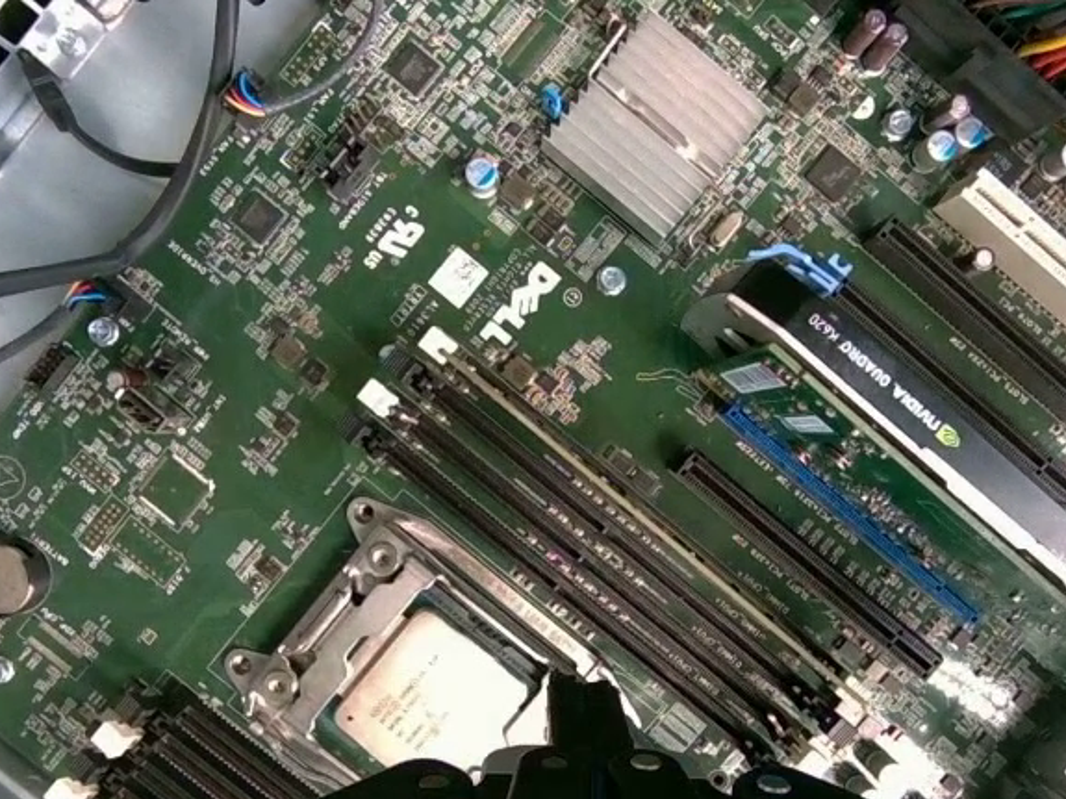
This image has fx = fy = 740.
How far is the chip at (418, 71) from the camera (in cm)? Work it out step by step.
Real size: about 1.3 cm
Edge pixels: (396, 53), (431, 83)
Apparent size = sqrt((431 - 396)^2 + (83 - 53)^2) = 46 px
Depth = focal length * real size / apparent size = 740 * 1.3 / 46 = 20.9 cm
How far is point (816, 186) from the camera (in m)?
0.20
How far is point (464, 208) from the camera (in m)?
0.20
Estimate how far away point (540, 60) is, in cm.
20.3
